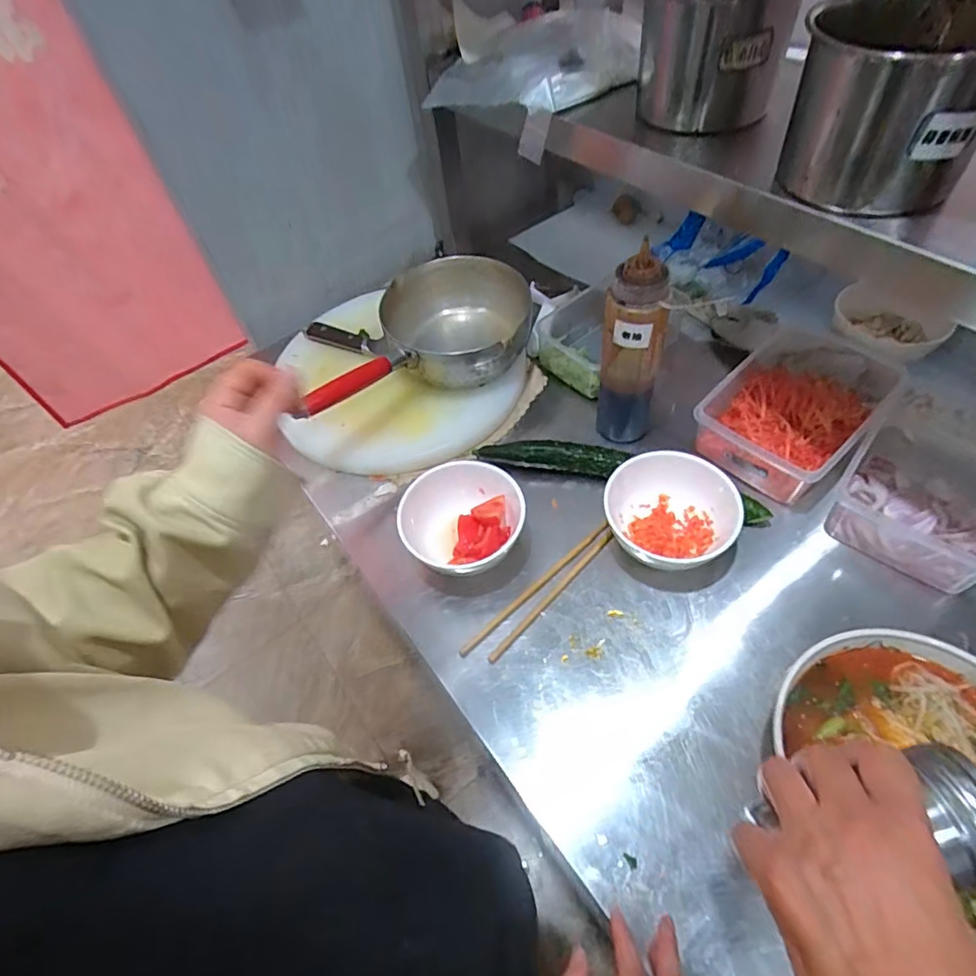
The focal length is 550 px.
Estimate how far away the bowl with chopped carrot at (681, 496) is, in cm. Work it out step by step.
Edge pixels: (603, 510), (744, 510)
Actual size: about 15.5 cm
Size in pixels = 744 - 603 = 141 px
Distance from the camera = focal length * actual size / size in pixels = 550 * 15.5 / 141 = 60.5 cm
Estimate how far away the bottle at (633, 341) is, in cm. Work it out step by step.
Edge pixels: (645, 238), (629, 444)
Actual size: about 23.9 cm
Size in pixels = sqrt((645 - 629)^2 + (444 - 238)^2) = 207 px
Distance from the camera = focal length * actual size / size in pixels = 550 * 23.9 / 207 = 63.5 cm
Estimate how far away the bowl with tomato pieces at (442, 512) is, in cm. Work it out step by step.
Edge pixels: (395, 517), (526, 517)
Actual size: about 14.5 cm
Size in pixels = 526 - 395 = 131 px
Distance from the camera = focal length * actual size / size in pixels = 550 * 14.5 / 131 = 60.9 cm
